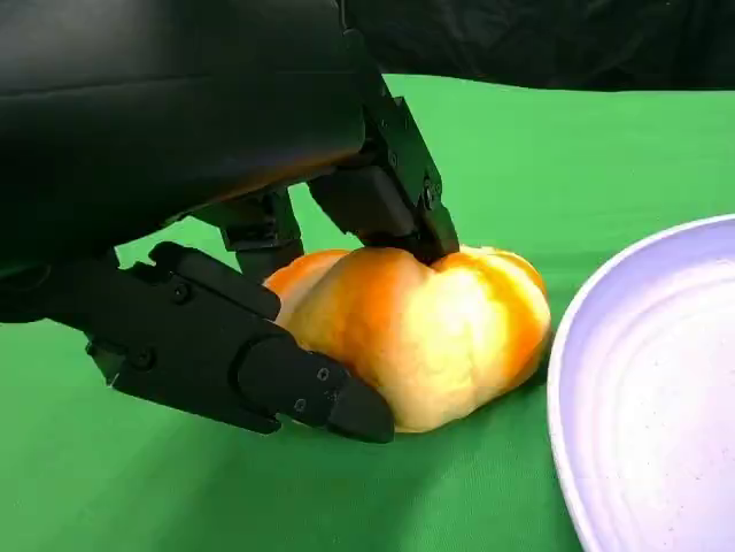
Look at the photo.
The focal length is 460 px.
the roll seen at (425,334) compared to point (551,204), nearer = The roll seen at (425,334)
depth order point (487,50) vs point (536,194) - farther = Point (487,50)
